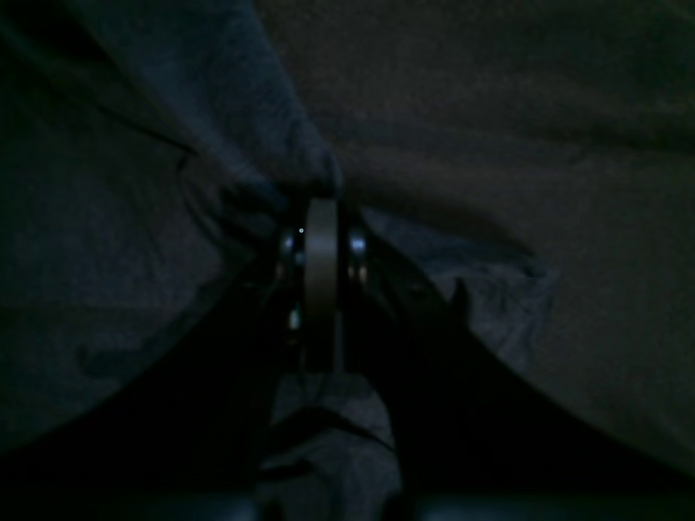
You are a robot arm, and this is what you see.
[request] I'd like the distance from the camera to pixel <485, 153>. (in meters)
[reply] 0.179 meters
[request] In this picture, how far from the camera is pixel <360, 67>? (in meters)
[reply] 0.158 meters
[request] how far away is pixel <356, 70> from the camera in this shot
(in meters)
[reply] 0.158 meters
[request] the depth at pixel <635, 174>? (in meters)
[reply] 0.197 meters
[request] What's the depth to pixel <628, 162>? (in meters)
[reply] 0.195 meters
